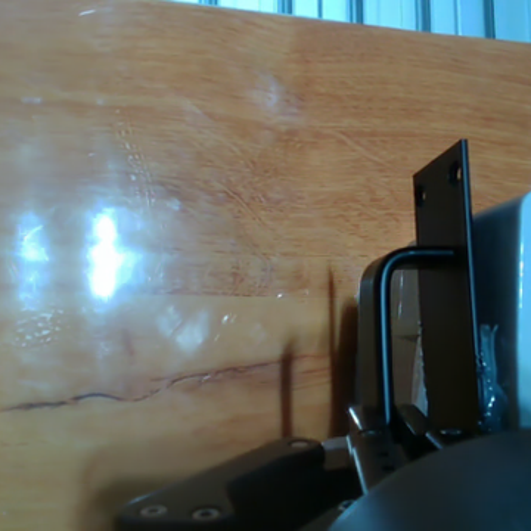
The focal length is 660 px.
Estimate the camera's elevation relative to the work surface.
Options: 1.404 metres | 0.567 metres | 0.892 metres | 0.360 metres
0.360 metres
